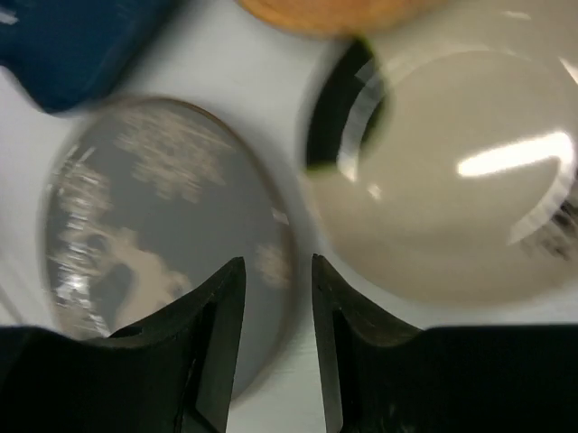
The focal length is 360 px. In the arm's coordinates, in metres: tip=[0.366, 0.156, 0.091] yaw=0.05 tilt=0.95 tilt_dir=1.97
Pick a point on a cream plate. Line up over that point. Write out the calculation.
Cream plate: pixel (452, 207)
Spot straight below the gripper: (328, 252)
Gap right in the picture ≈ 0.064 m
Gap up in the picture ≈ 0.024 m
Picture right, in the arm's axes = (cos(yaw), sin(yaw)) = (cos(0.05), sin(0.05)) = (0.999, 0.050)
Picture up, in the arm's axes = (-sin(yaw), cos(yaw)) = (-0.050, 0.999)
Move = gap right × picture right + gap up × picture up = 0.064 × (0.999, 0.050) + 0.024 × (-0.050, 0.999) = (0.063, 0.027) m
Goal = tip + move = (0.366, 0.156) + (0.063, 0.027) = (0.429, 0.183) m
Distance to move = √(0.063² + 0.027²) = 0.069 m
Already lined up (within 0.02 m)? 0.069 ≥ 0.02, so no
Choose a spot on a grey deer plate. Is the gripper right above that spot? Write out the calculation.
Grey deer plate: pixel (163, 216)
Spot straight below the gripper: (328, 252)
Gap right in the picture ≈ -0.114 m
Gap up in the picture ≈ 0.022 m
Picture right, in the arm's axes = (cos(yaw), sin(yaw)) = (cos(0.05), sin(0.05)) = (0.999, 0.050)
Picture up, in the arm's axes = (-sin(yaw), cos(yaw)) = (-0.050, 0.999)
Move = gap right × picture right + gap up × picture up = -0.114 × (0.999, 0.050) + 0.022 × (-0.050, 0.999) = (-0.115, 0.016) m
Goal = tip + move = (0.366, 0.156) + (-0.115, 0.016) = (0.251, 0.172) m
Distance to move = √((-0.115)² + 0.016²) = 0.116 m
Lined up (within 0.02 m)? 0.116 ≥ 0.02, so no
